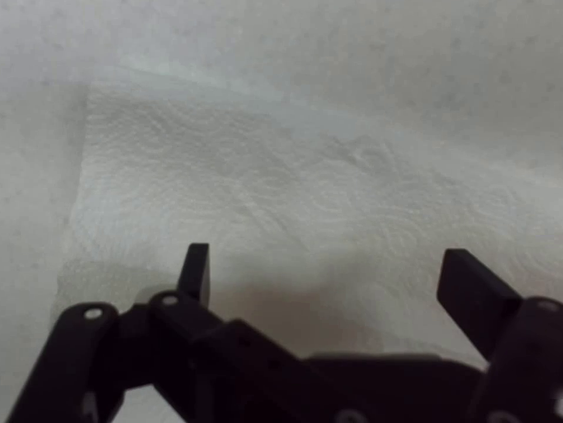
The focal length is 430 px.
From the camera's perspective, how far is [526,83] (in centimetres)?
18.4

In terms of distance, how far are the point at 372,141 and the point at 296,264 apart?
7.0 cm

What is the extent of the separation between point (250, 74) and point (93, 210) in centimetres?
9.9

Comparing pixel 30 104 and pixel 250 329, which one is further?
pixel 30 104

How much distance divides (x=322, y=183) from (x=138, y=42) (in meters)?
0.100

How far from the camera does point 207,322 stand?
0.103m

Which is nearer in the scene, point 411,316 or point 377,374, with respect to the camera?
point 377,374

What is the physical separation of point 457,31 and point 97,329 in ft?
0.552

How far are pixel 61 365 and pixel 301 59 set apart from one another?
142mm

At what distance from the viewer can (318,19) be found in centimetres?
17.2

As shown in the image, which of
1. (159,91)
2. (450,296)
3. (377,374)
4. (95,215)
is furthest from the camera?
(95,215)

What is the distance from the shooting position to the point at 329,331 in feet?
0.749

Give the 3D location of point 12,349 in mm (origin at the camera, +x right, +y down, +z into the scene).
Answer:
(-154, 79, 235)

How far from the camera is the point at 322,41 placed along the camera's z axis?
0.576ft

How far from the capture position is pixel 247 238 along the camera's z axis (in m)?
0.210

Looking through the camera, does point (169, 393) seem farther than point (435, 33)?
No

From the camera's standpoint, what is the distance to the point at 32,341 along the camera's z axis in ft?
0.764

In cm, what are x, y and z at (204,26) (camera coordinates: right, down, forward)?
(-3.1, -7.5, 17.2)

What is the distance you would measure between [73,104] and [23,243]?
0.259 ft

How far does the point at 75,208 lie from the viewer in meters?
0.202

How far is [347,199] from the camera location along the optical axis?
20.2 centimetres

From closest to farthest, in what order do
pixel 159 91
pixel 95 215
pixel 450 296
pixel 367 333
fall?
pixel 450 296, pixel 159 91, pixel 95 215, pixel 367 333

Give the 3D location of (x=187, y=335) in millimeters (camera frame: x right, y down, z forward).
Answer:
(-22, 29, 99)
